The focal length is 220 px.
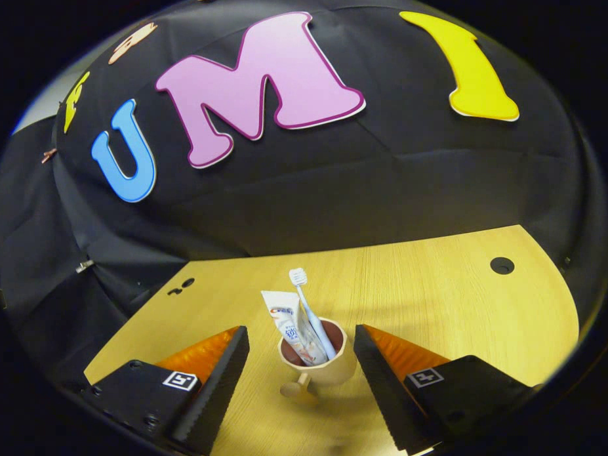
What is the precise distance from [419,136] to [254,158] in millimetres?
292

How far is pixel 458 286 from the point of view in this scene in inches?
10.67

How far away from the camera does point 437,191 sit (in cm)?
33.5

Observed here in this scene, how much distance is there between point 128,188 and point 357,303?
2.221 feet

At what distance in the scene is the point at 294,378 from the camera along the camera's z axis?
225 millimetres

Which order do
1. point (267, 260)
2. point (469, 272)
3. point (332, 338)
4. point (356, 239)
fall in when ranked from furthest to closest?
point (267, 260)
point (356, 239)
point (469, 272)
point (332, 338)

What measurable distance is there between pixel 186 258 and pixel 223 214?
13.50 inches

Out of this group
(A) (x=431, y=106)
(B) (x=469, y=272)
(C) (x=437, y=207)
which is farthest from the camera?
(C) (x=437, y=207)

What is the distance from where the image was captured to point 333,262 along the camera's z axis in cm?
46.7

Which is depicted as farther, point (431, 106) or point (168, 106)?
point (168, 106)

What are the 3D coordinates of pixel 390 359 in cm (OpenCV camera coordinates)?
(4.7, 7.7, 8.4)

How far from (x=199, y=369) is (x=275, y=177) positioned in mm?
362

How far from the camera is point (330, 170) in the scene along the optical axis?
355mm

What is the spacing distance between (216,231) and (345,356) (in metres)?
0.471

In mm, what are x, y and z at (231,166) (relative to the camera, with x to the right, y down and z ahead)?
(-139, -137, 378)

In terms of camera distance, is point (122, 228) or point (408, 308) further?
point (122, 228)

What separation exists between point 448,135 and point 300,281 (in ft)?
1.149

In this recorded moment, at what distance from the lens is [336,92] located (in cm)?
25.8

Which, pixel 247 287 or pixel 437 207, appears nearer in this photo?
pixel 437 207

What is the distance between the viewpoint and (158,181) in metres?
0.427

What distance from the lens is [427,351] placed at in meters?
0.083

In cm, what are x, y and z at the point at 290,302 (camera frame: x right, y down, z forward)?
(-1.1, 7.5, 17.5)

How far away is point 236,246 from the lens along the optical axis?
568 millimetres
